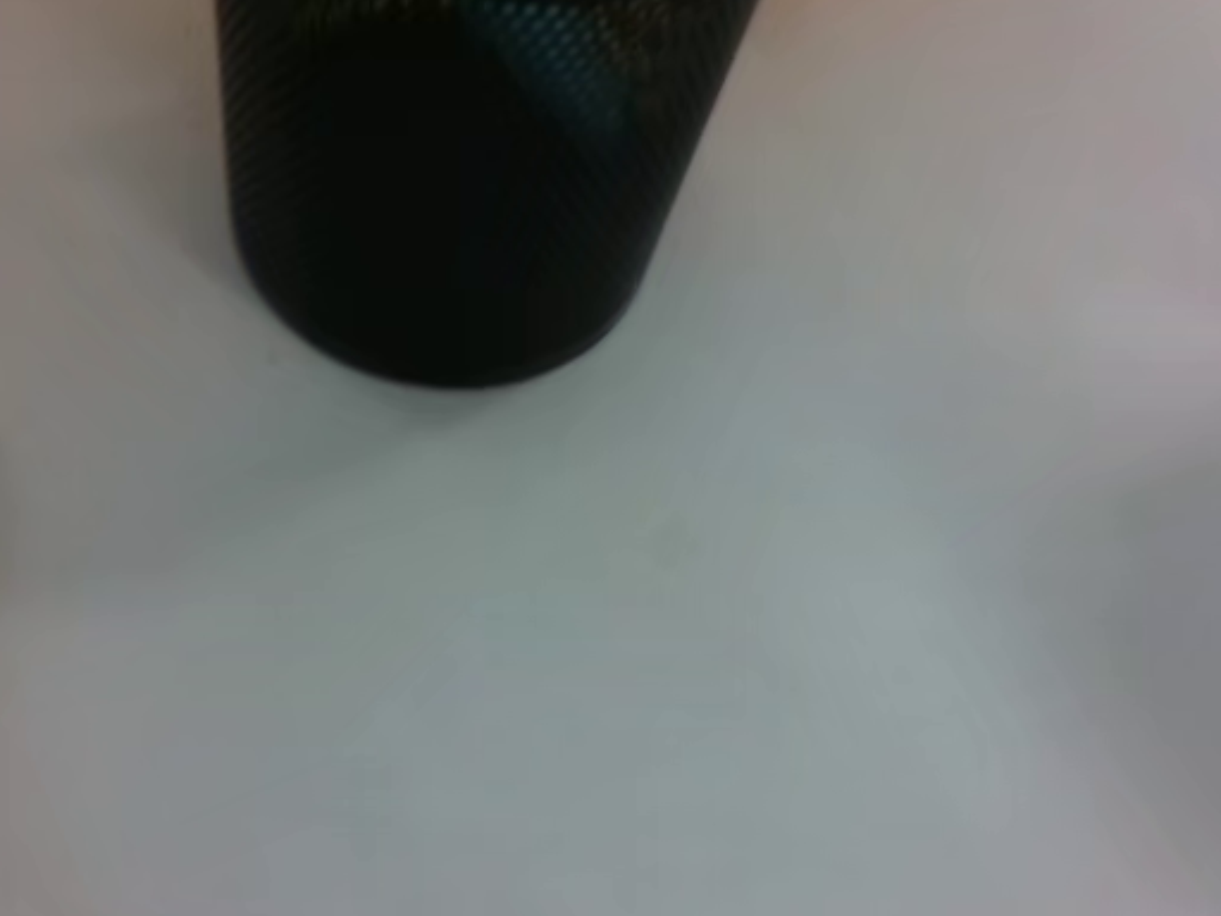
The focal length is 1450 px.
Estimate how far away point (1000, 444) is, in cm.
26.8
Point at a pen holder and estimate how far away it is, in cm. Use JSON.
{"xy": [449, 199], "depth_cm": 21.3}
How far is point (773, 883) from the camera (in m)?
0.232
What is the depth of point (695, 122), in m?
0.219
